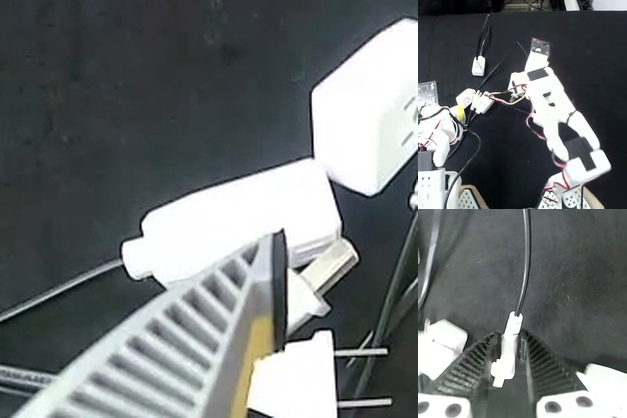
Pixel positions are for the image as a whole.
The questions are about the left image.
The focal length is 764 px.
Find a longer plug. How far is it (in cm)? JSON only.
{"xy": [235, 225], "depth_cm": 19.3}
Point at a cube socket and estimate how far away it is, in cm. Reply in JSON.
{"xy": [382, 100], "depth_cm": 20.0}
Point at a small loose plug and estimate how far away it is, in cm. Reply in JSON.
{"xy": [292, 387], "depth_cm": 19.1}
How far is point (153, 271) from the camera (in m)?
0.194
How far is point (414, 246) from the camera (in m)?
0.222
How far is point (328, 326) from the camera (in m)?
0.213
